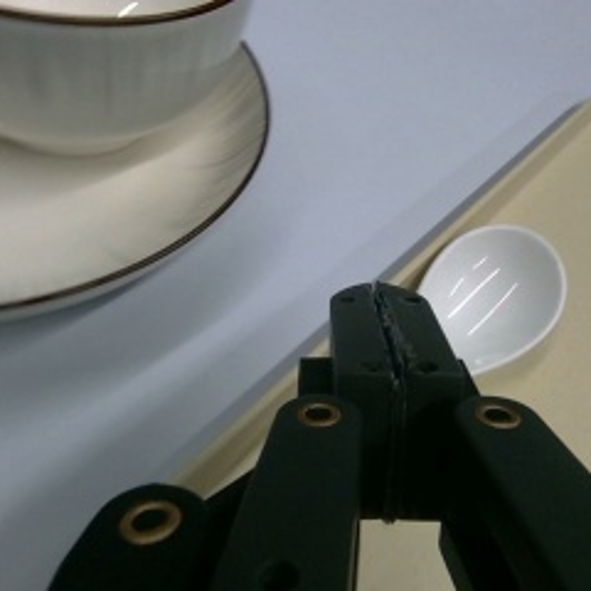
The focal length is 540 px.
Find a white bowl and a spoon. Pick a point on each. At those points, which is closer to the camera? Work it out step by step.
White bowl: at (65, 75), depth ~ 11.8 cm
Spoon: at (491, 289), depth ~ 20.1 cm
Comparison: 11.8 < 20.1
Closer to the camera: white bowl
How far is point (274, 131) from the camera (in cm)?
23.4
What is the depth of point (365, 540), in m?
0.141
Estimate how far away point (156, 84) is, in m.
0.132
